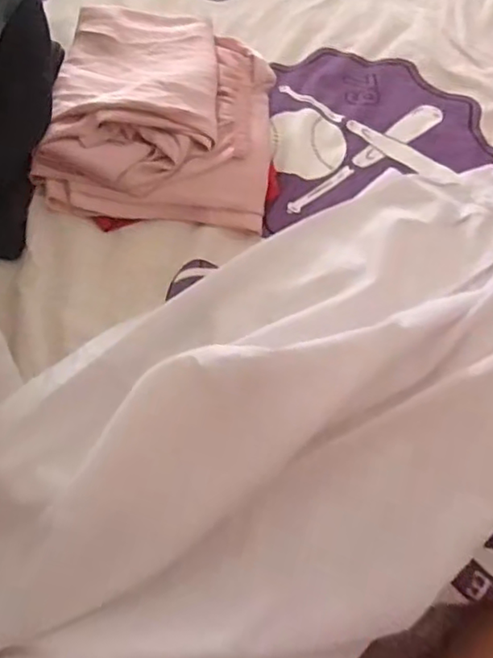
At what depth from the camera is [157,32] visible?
0.64 metres

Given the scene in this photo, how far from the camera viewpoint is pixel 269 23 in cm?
77.3

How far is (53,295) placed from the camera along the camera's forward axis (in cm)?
53.9

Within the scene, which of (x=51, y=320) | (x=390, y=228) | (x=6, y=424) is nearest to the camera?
(x=6, y=424)

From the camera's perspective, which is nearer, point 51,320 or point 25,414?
point 25,414

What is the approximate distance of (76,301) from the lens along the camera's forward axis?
1.777ft

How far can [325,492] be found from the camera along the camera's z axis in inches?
18.56

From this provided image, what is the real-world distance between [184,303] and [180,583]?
0.21 m

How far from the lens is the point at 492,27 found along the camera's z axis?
78.6 cm

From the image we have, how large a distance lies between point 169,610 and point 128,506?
7.0 cm

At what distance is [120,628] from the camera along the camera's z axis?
436 millimetres

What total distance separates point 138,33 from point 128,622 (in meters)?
0.57

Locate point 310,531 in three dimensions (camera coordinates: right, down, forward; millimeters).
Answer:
(43, 136, 465)

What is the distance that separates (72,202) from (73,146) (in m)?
0.05

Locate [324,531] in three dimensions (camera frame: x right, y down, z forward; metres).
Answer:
(0.052, 0.136, 0.465)

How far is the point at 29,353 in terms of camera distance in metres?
0.51

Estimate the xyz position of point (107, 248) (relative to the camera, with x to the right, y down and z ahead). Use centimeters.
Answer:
(-13.6, -8.1, 57.1)

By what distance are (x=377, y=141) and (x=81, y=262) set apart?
36.4 centimetres

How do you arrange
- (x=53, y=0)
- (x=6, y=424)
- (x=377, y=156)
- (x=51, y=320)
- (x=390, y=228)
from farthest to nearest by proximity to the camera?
(x=53, y=0)
(x=377, y=156)
(x=390, y=228)
(x=51, y=320)
(x=6, y=424)

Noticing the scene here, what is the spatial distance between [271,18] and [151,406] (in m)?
0.59

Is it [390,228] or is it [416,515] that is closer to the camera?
[416,515]

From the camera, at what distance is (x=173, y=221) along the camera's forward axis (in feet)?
1.95

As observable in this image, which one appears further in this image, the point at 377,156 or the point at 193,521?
the point at 377,156
